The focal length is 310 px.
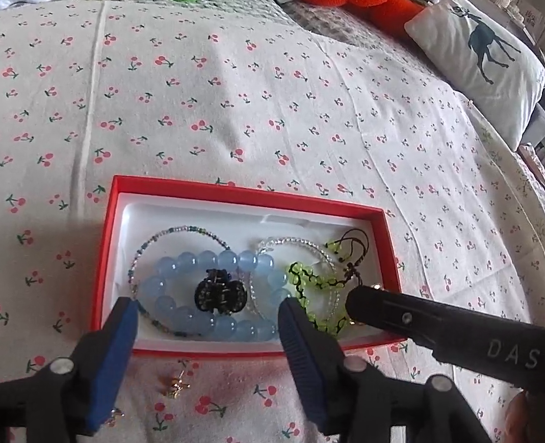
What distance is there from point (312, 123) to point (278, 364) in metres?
0.25

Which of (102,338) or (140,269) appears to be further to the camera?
(140,269)

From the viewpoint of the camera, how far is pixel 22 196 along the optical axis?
0.17m

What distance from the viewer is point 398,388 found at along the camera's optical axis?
7.4 cm

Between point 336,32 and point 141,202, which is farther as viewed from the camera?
point 336,32

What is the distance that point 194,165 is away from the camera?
0.764 ft

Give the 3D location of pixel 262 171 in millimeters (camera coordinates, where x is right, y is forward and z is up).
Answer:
(-8, 262, 42)

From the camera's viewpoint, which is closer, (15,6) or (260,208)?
(260,208)

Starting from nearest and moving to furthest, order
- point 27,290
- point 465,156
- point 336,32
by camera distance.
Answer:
point 27,290 → point 465,156 → point 336,32

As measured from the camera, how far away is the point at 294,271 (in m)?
0.18

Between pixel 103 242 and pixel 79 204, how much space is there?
0.255 ft

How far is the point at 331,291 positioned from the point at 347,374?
0.394ft

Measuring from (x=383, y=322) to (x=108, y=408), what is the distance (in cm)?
12.3

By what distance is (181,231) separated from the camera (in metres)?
0.17

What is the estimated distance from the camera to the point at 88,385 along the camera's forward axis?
6.1 cm

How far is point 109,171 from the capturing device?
8.00 inches

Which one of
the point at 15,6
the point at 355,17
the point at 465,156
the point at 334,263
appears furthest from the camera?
the point at 355,17

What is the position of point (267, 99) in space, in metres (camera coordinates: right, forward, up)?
(-0.001, 0.310, 0.127)

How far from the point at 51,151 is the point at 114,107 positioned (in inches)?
2.84

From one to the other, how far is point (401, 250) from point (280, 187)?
0.13 meters

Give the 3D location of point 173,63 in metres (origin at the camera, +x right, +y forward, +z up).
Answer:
(-0.091, 0.271, 0.157)

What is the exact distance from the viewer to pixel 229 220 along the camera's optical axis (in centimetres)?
18.3

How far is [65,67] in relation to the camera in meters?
0.22
